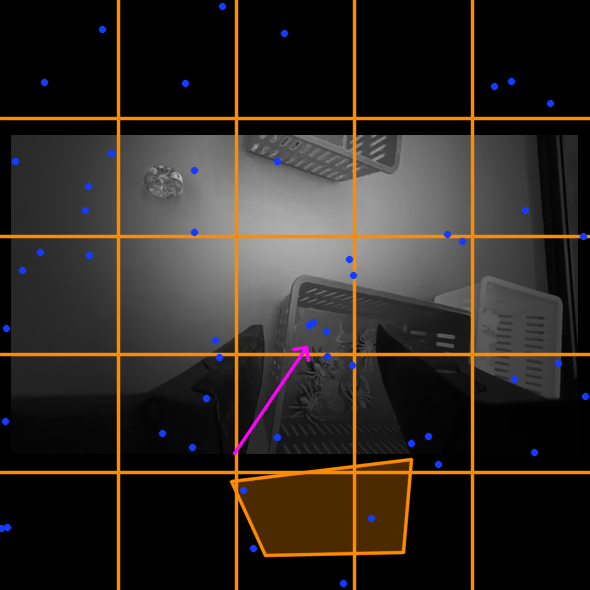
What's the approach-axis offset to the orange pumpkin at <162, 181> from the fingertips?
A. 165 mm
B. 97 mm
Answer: B.
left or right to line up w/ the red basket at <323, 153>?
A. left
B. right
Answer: B.
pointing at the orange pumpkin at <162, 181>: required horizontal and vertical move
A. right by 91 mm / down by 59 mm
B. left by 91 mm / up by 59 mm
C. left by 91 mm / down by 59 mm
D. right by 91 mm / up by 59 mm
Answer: B.
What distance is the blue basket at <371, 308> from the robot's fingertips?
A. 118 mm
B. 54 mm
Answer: A.
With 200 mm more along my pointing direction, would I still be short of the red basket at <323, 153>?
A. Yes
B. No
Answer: B.
